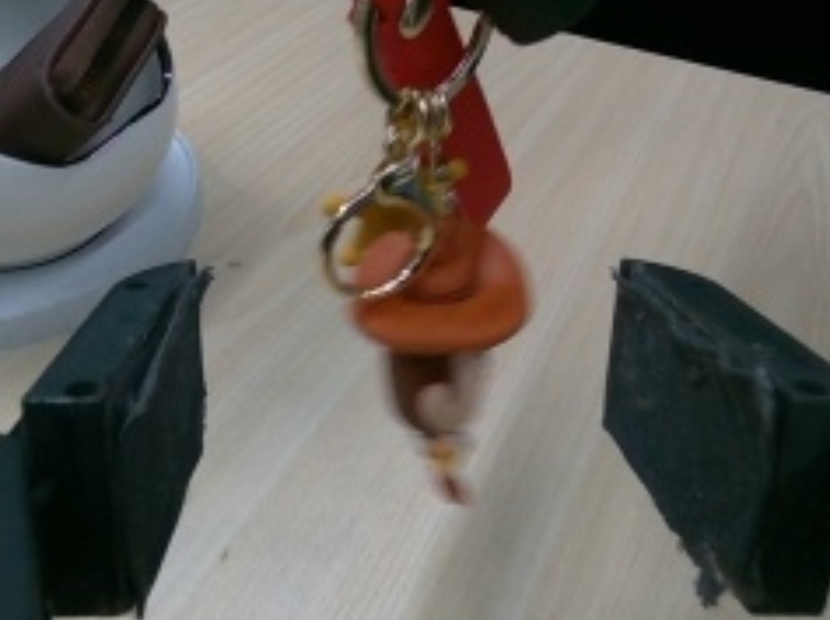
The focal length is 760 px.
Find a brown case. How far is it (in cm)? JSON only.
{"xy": [40, 117], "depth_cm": 22.7}
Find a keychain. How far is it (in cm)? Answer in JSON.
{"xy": [422, 264], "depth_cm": 13.8}
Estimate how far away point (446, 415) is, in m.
0.150
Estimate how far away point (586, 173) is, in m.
0.372
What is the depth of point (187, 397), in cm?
9.1
